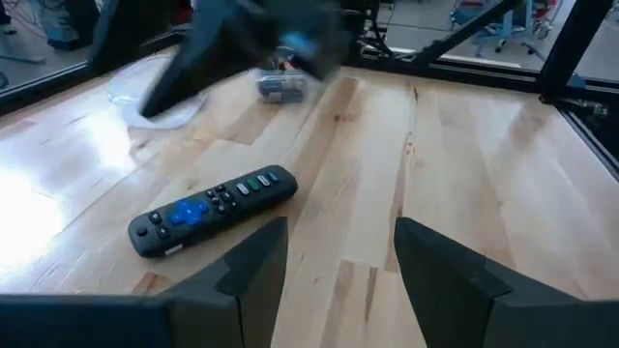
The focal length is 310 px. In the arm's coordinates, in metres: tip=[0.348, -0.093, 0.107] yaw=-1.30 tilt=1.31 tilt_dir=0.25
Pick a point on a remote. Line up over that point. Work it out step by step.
Remote: at (214, 207)
Where the gripper would land: below the image
Gap right in the image ≈ -0.082 m
Gap up in the image ≈ 0.114 m
Image right, in the arm's axes = (cos(yaw), sin(yaw)) = (cos(-1.30), sin(-1.30)) = (0.267, -0.964)
Image up, in the arm's axes = (-sin(yaw), cos(yaw)) = (0.964, 0.267)
Move = gap right × image right + gap up × image up = -0.082 × (0.267, -0.964) + 0.114 × (0.964, 0.267) = (0.088, 0.109) m
New position = tip + move = (0.348, -0.093) + (0.088, 0.109) = (0.436, 0.016) m
Distance to move = √(0.088² + 0.109²) = 0.140 m
Lined up before moving (within 0.02 m)? 0.140 ≥ 0.02, so no
